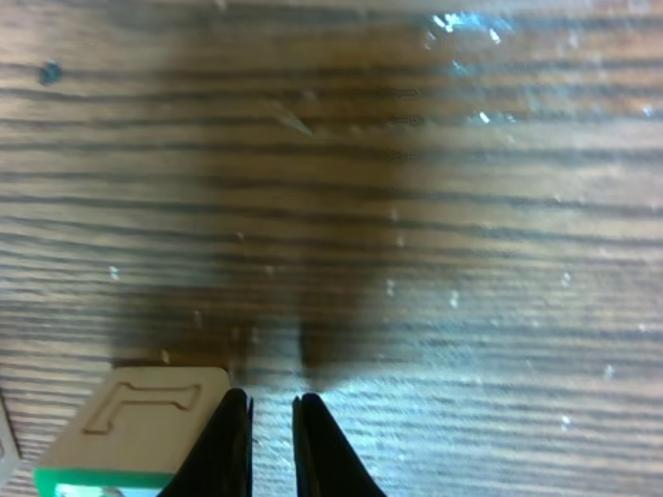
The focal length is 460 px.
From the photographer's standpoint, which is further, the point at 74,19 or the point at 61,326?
the point at 61,326

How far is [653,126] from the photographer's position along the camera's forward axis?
83 millimetres

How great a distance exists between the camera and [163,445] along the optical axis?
3.29 inches

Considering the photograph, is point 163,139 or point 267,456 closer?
point 163,139

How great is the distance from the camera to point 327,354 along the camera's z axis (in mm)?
101

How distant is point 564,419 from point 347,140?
0.252 ft

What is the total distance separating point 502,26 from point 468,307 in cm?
5.2

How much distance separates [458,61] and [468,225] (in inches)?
1.16

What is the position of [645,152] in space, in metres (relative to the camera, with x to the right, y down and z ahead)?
(0.054, -0.017, 0.084)

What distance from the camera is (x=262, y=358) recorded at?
103mm

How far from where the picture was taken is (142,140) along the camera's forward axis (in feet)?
0.28

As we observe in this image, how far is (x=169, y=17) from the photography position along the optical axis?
0.08 m

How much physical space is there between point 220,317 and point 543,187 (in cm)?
6.9

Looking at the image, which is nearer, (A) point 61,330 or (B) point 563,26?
(B) point 563,26

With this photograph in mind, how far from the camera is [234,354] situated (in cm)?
10.2

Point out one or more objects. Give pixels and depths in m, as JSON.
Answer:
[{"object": "end cube", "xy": [140, 421], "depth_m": 0.089}]

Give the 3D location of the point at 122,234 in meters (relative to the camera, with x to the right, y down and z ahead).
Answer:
(-0.044, -0.003, 0.093)

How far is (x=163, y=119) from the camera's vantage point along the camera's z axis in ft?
0.28
